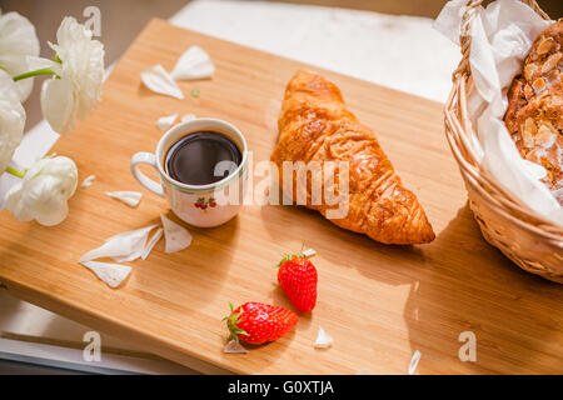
Operator: Check whether the distance from the camera to the croissant @ (362,156) exceeds 900 mm.
Robot: No
Operator: how far away is pixel (300,294) from the camera in this shot
Reply in plain English.
Robot: I'd say 479 mm.
Operator: I'm checking: the strawberry @ (259,323) further than 700 mm from the camera?
Robot: No
Operator: Find the real distance, not the image one, between the cup handle @ (143,176) and the croissant @ (362,156). Reply in plain English.
Robot: About 150 mm apart.
